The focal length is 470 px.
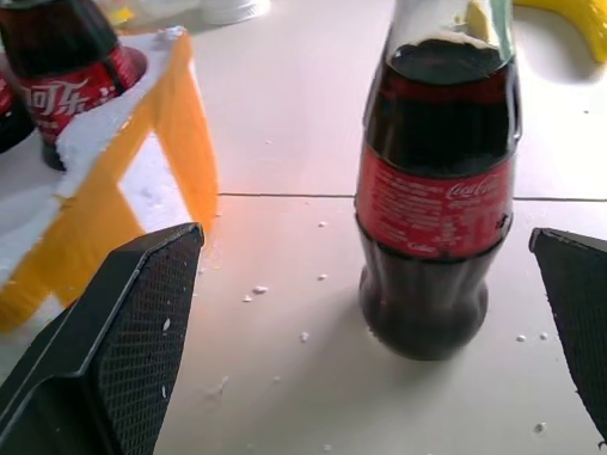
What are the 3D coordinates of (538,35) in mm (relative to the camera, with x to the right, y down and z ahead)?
(193, -158, 382)

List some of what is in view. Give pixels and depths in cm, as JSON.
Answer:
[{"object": "lone bottle", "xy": [439, 165], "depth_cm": 13.7}]

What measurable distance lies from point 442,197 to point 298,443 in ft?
0.389

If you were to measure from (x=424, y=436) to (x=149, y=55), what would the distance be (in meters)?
0.215

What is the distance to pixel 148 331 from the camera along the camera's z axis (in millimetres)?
73

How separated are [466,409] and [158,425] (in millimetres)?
157

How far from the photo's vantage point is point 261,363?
0.719 ft

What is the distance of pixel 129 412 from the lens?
0.213 ft

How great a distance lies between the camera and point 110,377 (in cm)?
6.1

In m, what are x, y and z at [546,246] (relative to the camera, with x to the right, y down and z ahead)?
(0.050, 0.004, 0.098)

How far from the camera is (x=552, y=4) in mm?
407

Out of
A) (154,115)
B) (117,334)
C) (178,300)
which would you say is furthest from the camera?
(154,115)

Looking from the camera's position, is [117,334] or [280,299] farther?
[280,299]

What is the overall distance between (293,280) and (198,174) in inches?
3.10

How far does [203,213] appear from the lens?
26.7 centimetres

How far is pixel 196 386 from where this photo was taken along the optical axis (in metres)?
0.214

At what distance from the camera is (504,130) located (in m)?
0.135

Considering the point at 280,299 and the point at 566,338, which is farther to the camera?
the point at 280,299
